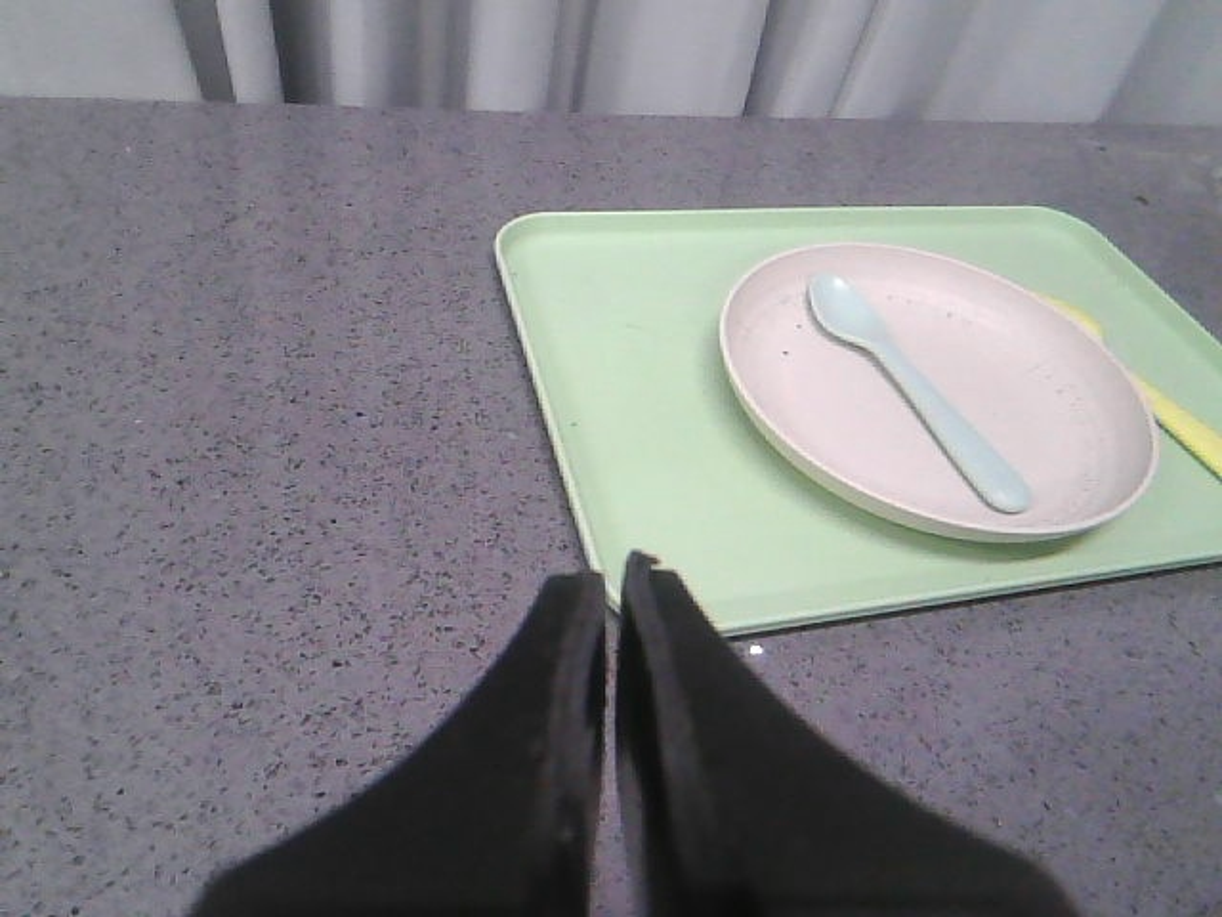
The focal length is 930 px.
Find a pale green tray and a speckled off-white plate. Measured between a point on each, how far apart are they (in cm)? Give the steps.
Pale green tray: pixel (617, 295), depth: about 47.9 cm
Speckled off-white plate: pixel (1045, 392), depth: about 46.5 cm
Difference in the image plane: about 21.7 cm
Depth difference = 47.9 - 46.5 = 1.4 cm
Straight-line distance = sqrt(difference in the image plane^2 + depth difference^2) = sqrt(21.7^2 + 1.4^2) = 21.7 cm
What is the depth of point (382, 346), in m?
0.426
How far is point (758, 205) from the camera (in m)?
0.576
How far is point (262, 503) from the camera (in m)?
0.352
